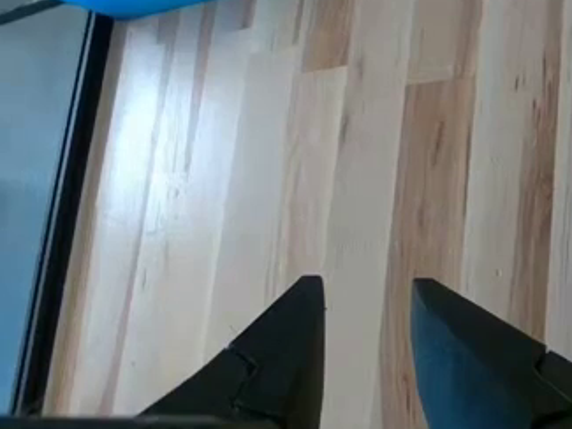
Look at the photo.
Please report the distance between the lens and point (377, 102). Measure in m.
~0.354 m
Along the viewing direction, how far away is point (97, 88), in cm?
~54.7 cm
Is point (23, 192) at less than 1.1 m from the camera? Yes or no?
no
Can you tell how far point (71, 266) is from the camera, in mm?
~519 mm
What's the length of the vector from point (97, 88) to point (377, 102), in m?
~0.308 m
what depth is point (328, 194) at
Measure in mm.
~364 mm
